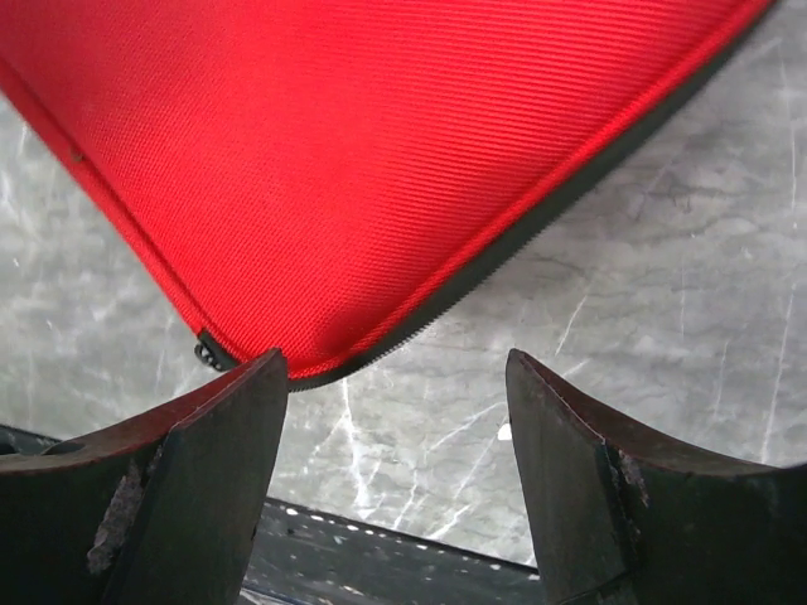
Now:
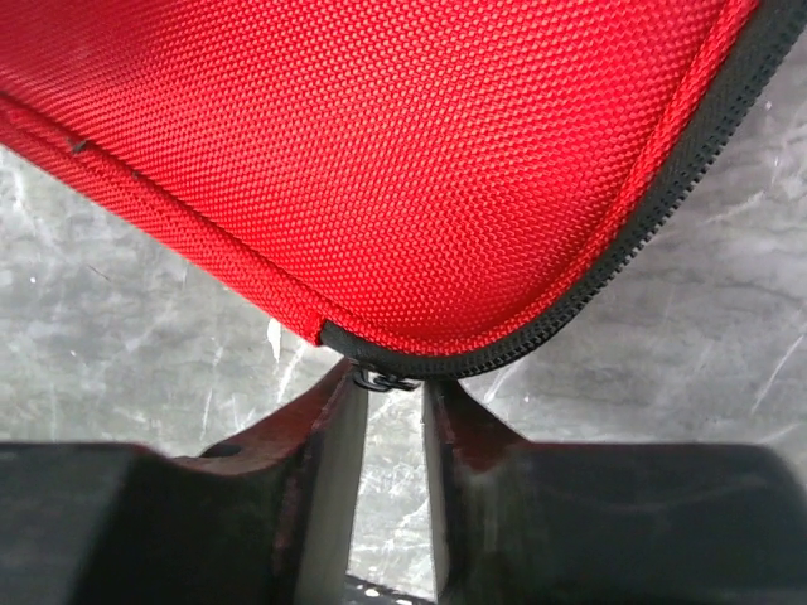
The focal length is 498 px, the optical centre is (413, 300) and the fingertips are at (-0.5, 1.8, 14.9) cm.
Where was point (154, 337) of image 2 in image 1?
[118, 307]
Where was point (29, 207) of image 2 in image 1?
[15, 202]
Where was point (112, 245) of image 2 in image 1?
[84, 233]
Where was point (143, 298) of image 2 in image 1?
[109, 276]
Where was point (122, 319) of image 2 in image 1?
[92, 294]
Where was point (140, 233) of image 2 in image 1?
[107, 225]
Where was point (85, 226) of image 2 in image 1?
[61, 218]
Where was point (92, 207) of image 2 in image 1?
[68, 204]
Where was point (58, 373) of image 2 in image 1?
[36, 341]
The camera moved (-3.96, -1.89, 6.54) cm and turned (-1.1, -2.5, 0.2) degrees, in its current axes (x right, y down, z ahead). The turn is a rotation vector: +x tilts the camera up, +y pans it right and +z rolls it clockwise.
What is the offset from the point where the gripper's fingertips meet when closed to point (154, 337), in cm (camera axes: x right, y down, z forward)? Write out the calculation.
Same point in image 1: (118, 307)
Lens distortion: small
With the camera's turn undone = (118, 307) rotated by (1.1, 2.5, -0.2) degrees = (147, 298)
Shift in y = 298 - 337 = -39 px
Pixels from centre = 298 - 300 = -2 px
Depth = (focal length * move down - pixels from centre * move ahead) / shift = (498 * (-1.89) - (-2) * 6.54) / (-39) = (-941.22 - (-13.08)) / (-39) = -928.14 / (-39) = 23.8 cm
Right of the camera = (x - centre x) * depth / focal length = (154 - 413) * 23.8 / 498 = -12.4 cm
Down from the camera = (y - centre y) * depth / focal length = (337 - 300) * 23.8 / 498 = 1.8 cm
From the fingertips = (right, down, depth) - fingertips = (-12.4, 1.8, 23.8) - (-0.5, 1.8, 14.9) = (-11.9, 0.0, 8.9) cm
Between the fingers? no
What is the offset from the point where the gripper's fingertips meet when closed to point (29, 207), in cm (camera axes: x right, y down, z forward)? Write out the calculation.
Same point in image 1: (15, 202)
Lens distortion: small, but the point shifts too little to triangulate reliably
Depth ~ 25.4 cm
Right of the camera ~ -19.9 cm
Down from the camera ~ -4.8 cm
From the fingertips = (right, down, depth) - fingertips = (-19.9, -4.8, 25.4) - (-0.5, 1.8, 14.9) = (-19.4, -6.6, 10.5) cm
Between the fingers? no
